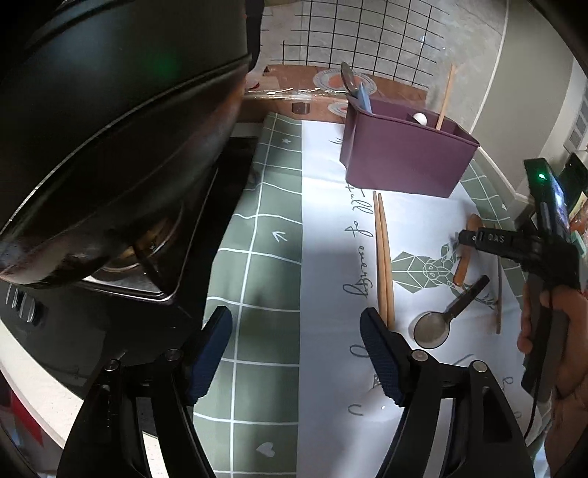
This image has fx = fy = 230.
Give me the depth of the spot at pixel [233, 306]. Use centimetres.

17.6

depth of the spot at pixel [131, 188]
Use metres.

0.087

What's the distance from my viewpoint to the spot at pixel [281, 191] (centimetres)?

25.8

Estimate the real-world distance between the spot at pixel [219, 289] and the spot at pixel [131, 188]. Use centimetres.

11.4

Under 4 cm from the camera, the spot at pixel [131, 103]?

No

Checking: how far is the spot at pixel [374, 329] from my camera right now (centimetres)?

9.4

